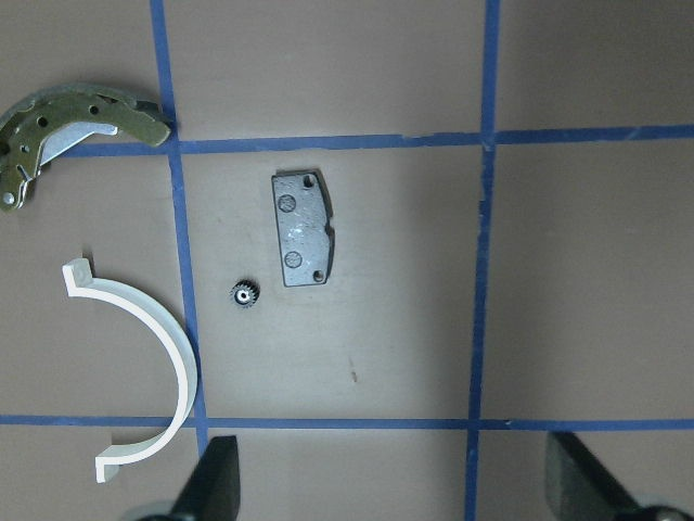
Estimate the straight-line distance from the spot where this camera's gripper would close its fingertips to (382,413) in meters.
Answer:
0.288

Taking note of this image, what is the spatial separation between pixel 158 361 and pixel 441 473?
0.269 m

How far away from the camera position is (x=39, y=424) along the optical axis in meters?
0.460

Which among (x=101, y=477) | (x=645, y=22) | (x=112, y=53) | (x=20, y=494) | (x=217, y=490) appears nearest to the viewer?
(x=217, y=490)

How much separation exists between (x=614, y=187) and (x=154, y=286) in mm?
373

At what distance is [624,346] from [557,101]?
204 mm

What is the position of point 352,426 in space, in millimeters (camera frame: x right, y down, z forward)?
(3, 144, 442)

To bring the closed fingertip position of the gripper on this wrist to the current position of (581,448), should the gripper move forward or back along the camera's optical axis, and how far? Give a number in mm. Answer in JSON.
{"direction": "back", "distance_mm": 29}

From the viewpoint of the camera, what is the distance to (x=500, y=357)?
41.8cm

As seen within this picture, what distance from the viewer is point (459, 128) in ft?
1.231

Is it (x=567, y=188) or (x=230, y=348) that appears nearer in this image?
(x=567, y=188)

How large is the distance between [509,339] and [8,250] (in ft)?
1.392

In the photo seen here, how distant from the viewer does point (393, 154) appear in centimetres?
38.3

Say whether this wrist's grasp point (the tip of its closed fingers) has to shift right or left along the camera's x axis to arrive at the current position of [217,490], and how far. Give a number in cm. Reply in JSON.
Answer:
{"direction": "left", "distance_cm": 4.5}

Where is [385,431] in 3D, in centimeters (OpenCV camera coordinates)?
(3.1, 14.8, 44.2)

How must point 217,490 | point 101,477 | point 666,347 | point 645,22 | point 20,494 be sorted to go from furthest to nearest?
point 20,494 → point 101,477 → point 666,347 → point 645,22 → point 217,490

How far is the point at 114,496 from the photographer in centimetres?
47.6

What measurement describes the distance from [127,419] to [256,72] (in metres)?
0.322

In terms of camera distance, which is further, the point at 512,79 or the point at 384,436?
the point at 384,436

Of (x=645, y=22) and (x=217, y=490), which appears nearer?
(x=217, y=490)

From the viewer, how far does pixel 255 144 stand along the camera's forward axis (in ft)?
1.270

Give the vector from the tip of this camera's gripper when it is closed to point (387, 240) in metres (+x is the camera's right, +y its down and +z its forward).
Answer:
(0.018, -0.075, 0.239)

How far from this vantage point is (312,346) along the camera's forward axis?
426 mm

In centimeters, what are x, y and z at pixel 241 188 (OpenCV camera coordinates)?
(-8.6, -5.8, 39.6)

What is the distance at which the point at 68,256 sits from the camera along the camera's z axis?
1.375 feet

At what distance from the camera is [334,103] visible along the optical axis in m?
0.376

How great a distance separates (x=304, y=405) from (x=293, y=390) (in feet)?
0.056
